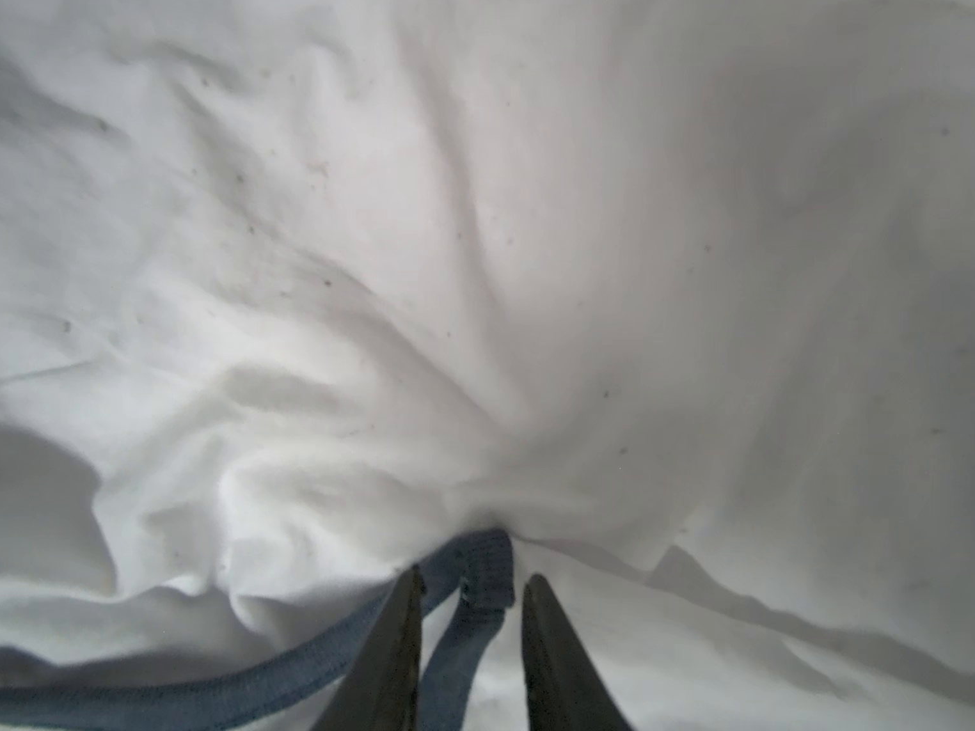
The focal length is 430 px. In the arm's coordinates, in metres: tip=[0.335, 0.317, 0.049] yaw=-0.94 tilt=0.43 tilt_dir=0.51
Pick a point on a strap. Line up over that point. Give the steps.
Strap: at (220, 703)
Where the gripper would land: (463, 523)
Gap right in the image: about -0.069 m
Gap up in the image: about -0.046 m
Image right, in the arm's axes = (cos(yaw), sin(yaw)) = (cos(-0.94), sin(-0.94)) = (0.590, -0.808)
Image up, in the arm's axes = (-sin(yaw), cos(yaw)) = (0.808, 0.590)
Move = gap right * image right + gap up * image up = -0.069 * (0.590, -0.808) + (-0.046) * (0.808, 0.590) = (-0.078, 0.029) m
Target = tip + move = (0.335, 0.317) + (-0.078, 0.029) = (0.257, 0.346) m
Length of the move = sqrt((-0.078)^2 + 0.029^2) = 0.083 m
Lined up before the move (within 0.02 m)? 0.083 >= 0.02, so no
